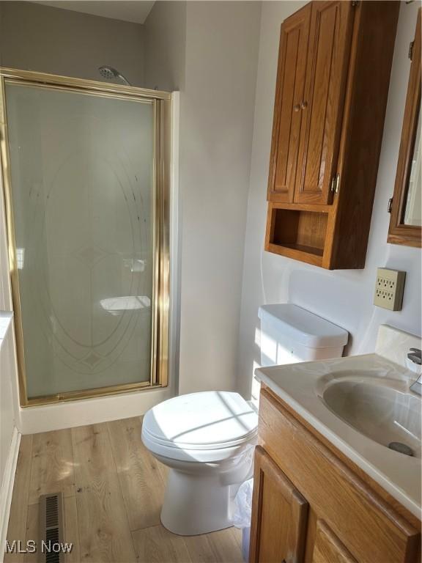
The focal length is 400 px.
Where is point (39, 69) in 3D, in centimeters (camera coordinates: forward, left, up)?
(254, 108, 134)

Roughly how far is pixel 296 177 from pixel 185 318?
1.07 metres

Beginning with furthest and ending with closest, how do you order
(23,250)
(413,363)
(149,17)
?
1. (149,17)
2. (23,250)
3. (413,363)

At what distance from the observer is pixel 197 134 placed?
2057 mm

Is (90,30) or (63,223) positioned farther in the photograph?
(90,30)

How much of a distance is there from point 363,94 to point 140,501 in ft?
5.98

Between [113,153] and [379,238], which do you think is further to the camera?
[113,153]

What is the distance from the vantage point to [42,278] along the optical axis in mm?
2111

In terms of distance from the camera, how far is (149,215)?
2.24 metres

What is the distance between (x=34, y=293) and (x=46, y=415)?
0.69 metres

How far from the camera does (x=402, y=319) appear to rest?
1.27m

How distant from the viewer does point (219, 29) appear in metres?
1.96

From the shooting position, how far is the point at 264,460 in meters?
1.18

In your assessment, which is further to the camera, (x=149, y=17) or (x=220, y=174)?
(x=149, y=17)

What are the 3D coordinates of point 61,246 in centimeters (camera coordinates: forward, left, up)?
(211, 79, 18)

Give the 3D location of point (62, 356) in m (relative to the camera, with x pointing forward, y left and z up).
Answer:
(2.25, 0.83, -0.42)

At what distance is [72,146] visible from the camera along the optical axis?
2029mm

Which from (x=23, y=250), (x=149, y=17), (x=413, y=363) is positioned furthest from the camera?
(x=149, y=17)

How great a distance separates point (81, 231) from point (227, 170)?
2.77ft

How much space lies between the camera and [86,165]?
2074 millimetres

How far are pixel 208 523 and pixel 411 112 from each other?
165 centimetres

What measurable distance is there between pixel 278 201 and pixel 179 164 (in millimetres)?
704

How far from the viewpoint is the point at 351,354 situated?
1492 millimetres
